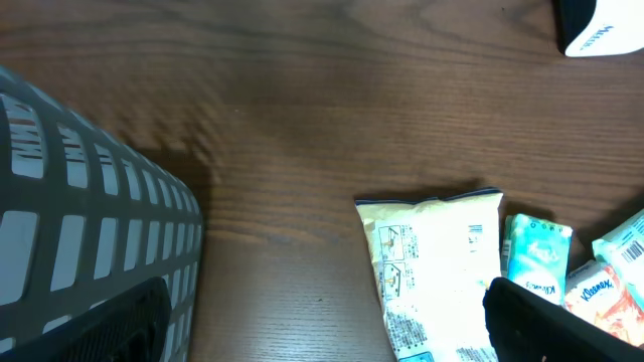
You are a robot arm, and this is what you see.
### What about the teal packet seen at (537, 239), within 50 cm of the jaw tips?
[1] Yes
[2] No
1

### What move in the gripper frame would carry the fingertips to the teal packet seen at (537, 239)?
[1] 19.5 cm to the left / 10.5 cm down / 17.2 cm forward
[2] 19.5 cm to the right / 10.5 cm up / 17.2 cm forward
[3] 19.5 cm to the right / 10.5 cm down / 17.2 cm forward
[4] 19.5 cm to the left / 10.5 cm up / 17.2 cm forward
3

